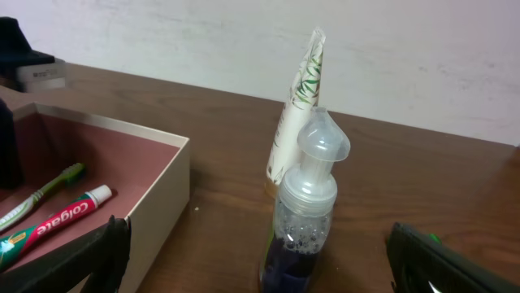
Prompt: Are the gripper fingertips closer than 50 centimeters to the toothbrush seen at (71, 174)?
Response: Yes

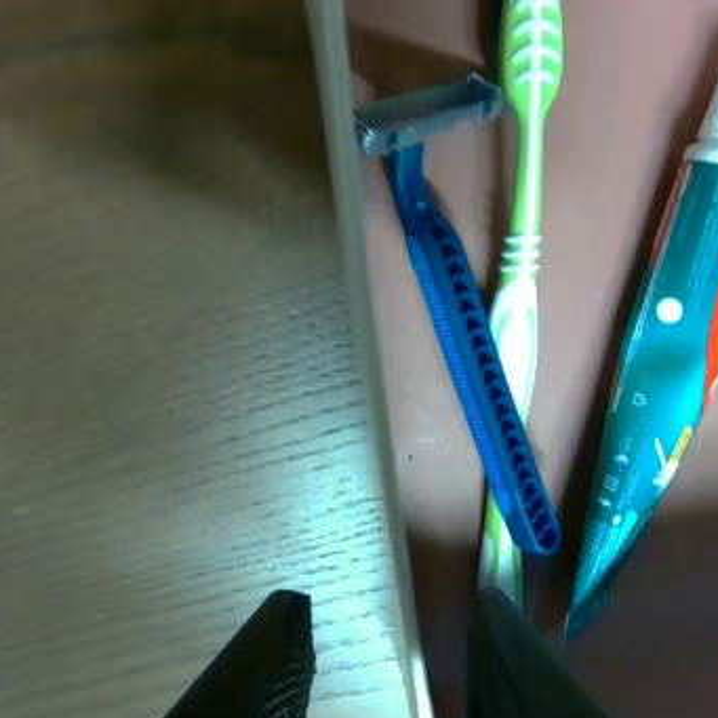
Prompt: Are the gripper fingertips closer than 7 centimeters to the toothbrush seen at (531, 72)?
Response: No

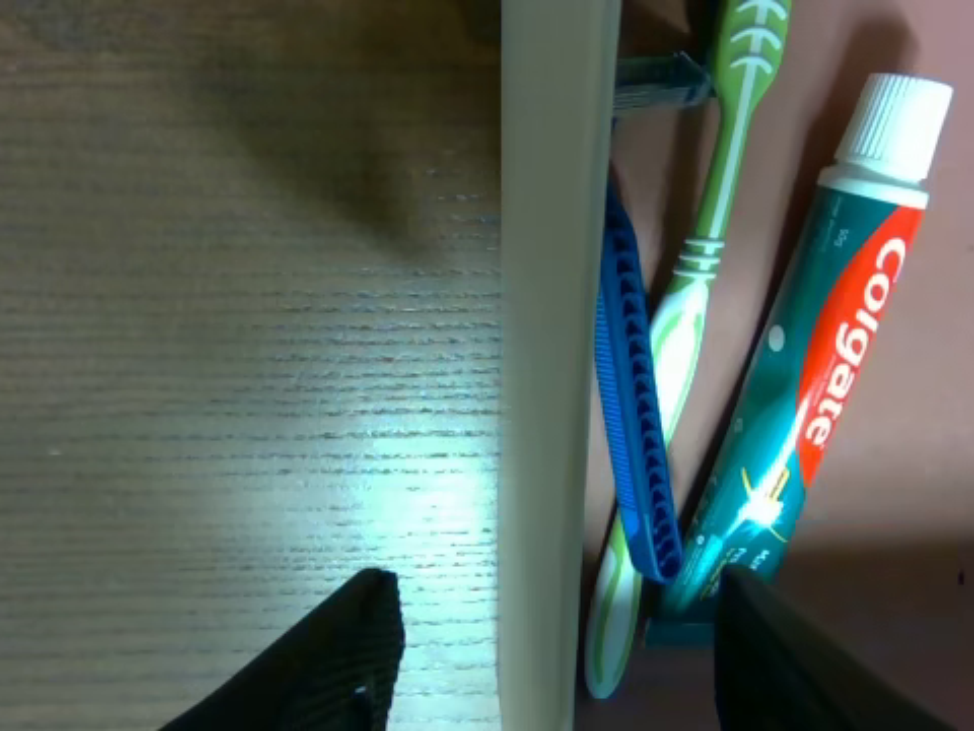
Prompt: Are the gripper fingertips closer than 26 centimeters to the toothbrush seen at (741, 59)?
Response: Yes

